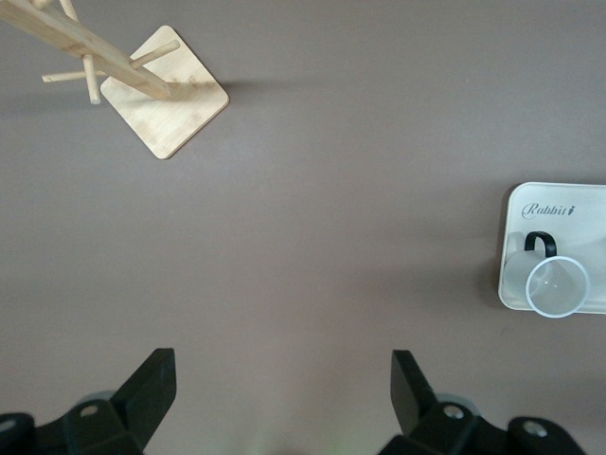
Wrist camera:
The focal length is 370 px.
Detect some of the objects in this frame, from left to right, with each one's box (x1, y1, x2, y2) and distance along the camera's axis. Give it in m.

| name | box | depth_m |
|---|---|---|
| wooden mug rack | [0, 0, 229, 159] | 0.590 |
| white tray | [498, 182, 606, 314] | 0.618 |
| white mug | [503, 231, 591, 318] | 0.605 |

